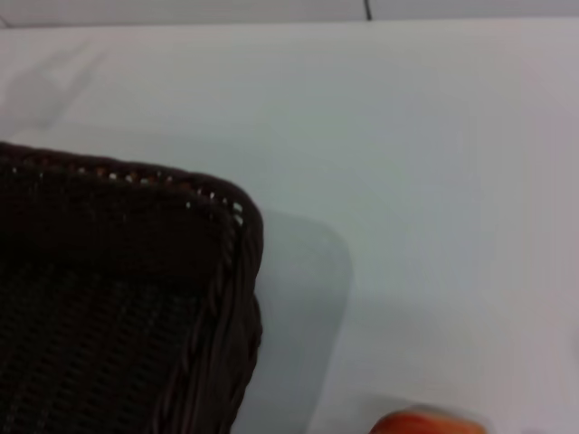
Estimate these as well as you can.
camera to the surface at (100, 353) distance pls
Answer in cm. 33.0 cm.
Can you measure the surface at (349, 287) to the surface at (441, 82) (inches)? 6.6 in.
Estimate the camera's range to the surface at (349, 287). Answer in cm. 32.8 cm.
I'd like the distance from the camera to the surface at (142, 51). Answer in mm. 511 mm.
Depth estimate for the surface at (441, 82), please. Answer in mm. 390 mm.
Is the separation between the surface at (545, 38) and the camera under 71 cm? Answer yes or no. Yes.
